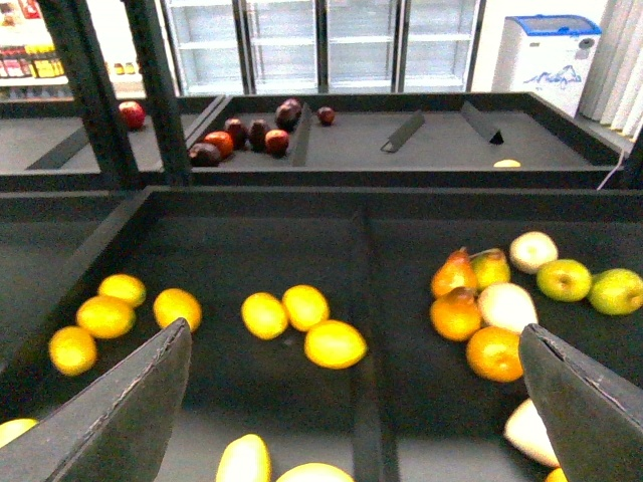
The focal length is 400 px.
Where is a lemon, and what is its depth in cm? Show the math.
Pixel: (334, 344)
Edge pixels: (314, 325), (353, 365)
Apparent size = √((353 - 314)² + (365 - 325)²) = 56 px
Actual size ≈ 8.0 cm
Depth = focal length × actual size / apparent size = 400 × 8.0 / 56 = 57.1 cm
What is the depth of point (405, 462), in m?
0.47
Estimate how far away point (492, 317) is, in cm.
59.5
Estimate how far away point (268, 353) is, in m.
0.61
